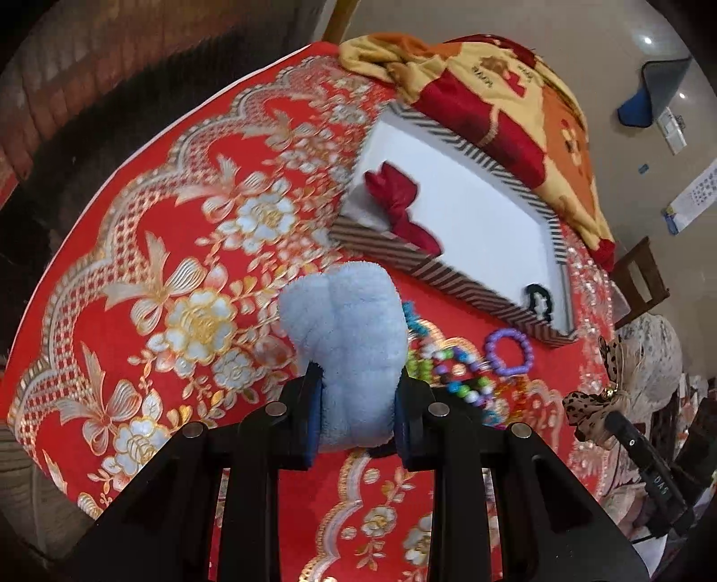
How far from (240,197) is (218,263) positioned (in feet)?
0.211

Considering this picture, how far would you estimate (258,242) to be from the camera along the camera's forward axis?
203 millimetres

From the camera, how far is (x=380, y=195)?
0.225 m

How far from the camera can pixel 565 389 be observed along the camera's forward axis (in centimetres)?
28.1

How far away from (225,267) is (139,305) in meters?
0.073

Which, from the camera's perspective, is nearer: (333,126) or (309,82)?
(333,126)

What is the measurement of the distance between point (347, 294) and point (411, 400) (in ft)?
0.141

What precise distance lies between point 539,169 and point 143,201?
0.580 m

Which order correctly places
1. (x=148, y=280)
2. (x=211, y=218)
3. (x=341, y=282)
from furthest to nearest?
(x=211, y=218) > (x=148, y=280) > (x=341, y=282)

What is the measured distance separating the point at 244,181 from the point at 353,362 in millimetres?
203

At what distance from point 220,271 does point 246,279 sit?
21 millimetres

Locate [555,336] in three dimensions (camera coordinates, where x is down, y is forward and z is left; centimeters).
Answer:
(5.1, 26.2, -23.8)

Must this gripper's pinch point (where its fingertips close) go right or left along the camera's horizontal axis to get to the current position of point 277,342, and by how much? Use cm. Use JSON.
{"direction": "left", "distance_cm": 5.3}

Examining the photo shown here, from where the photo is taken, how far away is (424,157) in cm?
31.9

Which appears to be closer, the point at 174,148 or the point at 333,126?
the point at 174,148

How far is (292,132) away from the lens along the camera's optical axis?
0.260m

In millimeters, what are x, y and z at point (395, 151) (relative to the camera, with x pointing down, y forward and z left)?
(-173, 301, -50)

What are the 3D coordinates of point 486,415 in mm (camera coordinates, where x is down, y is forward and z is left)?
(107, 206, -115)

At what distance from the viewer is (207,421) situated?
0.148 m

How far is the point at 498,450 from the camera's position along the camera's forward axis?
6.1cm

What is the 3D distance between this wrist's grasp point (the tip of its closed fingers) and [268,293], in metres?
0.095

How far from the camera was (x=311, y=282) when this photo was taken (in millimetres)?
105

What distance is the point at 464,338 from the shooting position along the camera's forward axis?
0.791 feet

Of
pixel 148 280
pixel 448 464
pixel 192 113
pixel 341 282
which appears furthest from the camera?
pixel 192 113

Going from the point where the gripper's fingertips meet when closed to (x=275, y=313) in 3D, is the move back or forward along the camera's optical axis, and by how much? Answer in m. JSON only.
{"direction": "forward", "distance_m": 0.060}

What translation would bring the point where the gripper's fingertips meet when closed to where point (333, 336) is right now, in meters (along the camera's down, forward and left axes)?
(-0.020, -0.036, 0.007)

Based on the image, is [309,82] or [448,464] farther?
[309,82]
